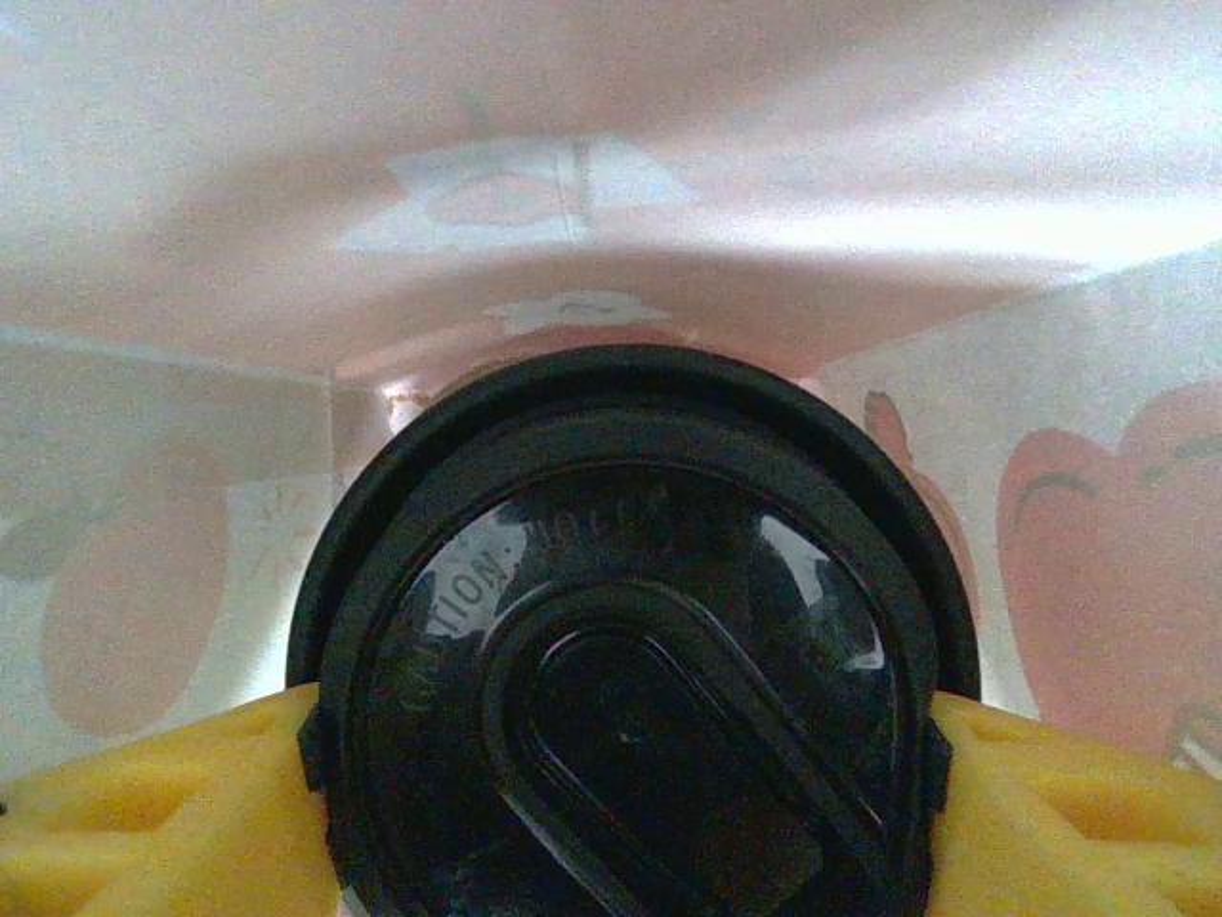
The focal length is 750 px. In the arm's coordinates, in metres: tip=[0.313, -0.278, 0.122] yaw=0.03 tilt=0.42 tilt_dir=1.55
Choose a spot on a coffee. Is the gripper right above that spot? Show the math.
Coffee: pixel (631, 629)
Going straight down, the gripper lands at: (621, 730)
Gap right in the picture ≈ 0.000 m
Gap up in the picture ≈ 0.016 m
Picture right, in the arm's axes = (cos(yaw), sin(yaw)) = (cos(0.03), sin(0.03)) = (1.000, 0.030)
Picture up, in the arm's axes = (-sin(yaw), cos(yaw)) = (-0.030, 1.000)
Move = gap right · picture right + gap up · picture up = 0.000 · (1.000, 0.030) + 0.016 · (-0.030, 1.000) = (0.000, 0.016) m
Goal = tip + move = (0.313, -0.278) + (0.000, 0.016) = (0.313, -0.262) m
Distance to move = √(0.000² + 0.016²) = 0.016 m
Lined up (within 0.02 m)? 0.016 < 0.02, so yes
